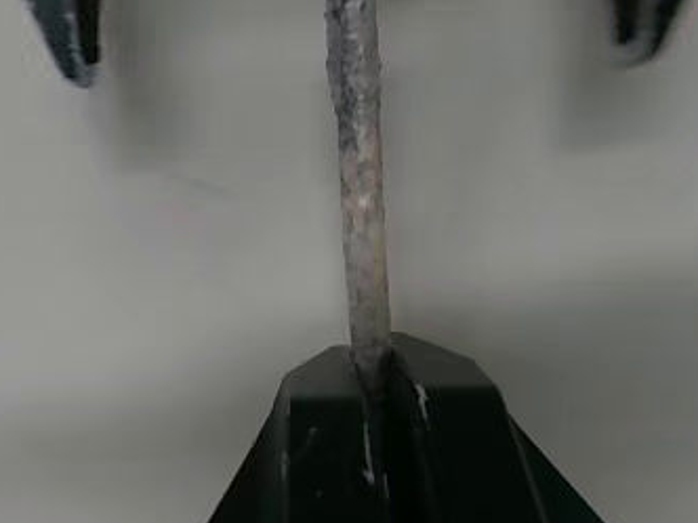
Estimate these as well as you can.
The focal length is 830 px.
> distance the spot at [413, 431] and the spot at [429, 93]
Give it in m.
0.05 m
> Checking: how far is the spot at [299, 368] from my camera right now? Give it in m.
0.09 m
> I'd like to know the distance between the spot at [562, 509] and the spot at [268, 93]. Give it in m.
0.07 m
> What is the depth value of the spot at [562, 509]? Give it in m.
0.07 m
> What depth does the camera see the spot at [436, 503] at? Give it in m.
0.07 m
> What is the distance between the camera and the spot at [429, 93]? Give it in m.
0.11 m
